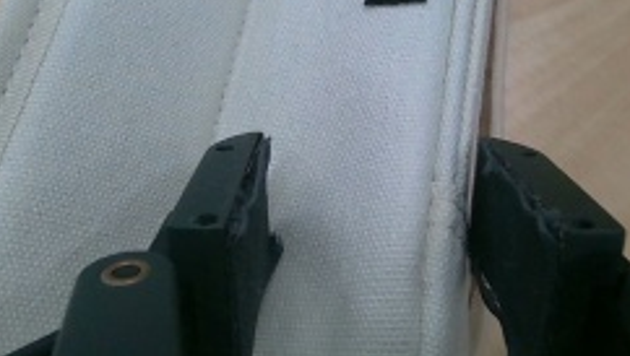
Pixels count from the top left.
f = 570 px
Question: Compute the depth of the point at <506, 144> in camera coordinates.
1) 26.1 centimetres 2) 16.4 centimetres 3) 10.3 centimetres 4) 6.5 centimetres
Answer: 3

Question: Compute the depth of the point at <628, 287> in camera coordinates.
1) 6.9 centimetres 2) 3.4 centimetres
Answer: 1

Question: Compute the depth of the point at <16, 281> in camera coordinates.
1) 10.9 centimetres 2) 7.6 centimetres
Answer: 1

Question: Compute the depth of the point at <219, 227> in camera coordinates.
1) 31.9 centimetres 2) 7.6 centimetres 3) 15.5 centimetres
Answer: 2

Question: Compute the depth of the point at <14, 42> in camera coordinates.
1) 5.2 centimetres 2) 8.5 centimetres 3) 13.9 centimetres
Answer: 3

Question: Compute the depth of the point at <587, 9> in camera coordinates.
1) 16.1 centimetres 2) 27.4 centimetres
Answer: 1

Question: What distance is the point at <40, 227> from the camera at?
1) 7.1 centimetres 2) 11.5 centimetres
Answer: 2

